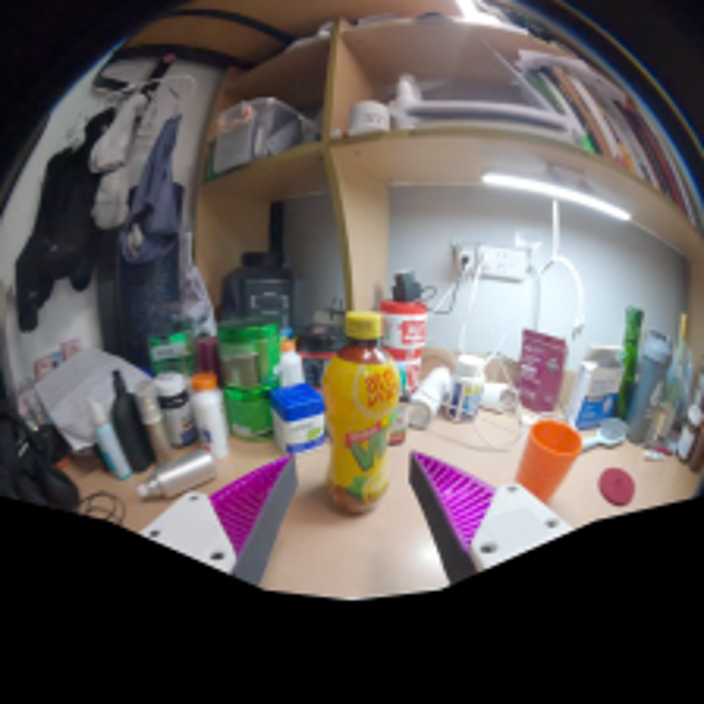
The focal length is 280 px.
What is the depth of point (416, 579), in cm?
17.5
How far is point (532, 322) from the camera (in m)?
0.60
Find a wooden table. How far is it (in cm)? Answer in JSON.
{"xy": [347, 542], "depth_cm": 22.5}
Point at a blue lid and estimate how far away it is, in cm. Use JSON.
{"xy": [297, 400], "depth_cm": 34.9}
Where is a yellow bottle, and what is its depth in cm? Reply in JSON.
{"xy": [363, 413], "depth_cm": 21.9}
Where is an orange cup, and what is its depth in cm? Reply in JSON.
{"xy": [554, 460], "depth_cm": 20.7}
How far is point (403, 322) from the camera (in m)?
0.53
